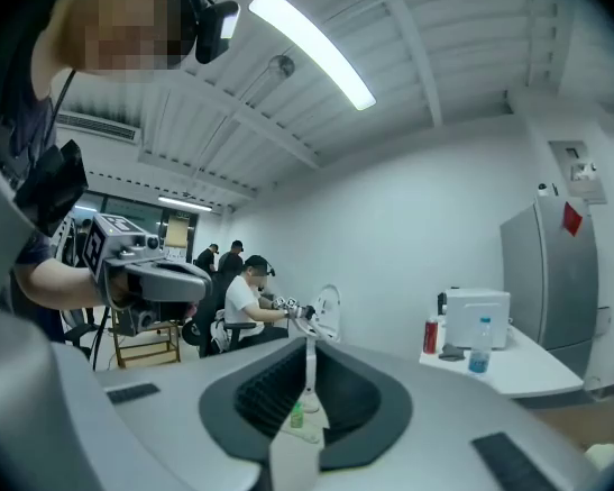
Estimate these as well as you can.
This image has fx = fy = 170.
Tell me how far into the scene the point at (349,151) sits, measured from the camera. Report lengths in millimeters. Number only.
2163

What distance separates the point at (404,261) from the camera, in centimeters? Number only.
148.1

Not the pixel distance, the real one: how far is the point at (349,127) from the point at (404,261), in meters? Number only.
1.740

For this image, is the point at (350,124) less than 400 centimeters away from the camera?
Yes.

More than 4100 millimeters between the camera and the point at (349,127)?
No.

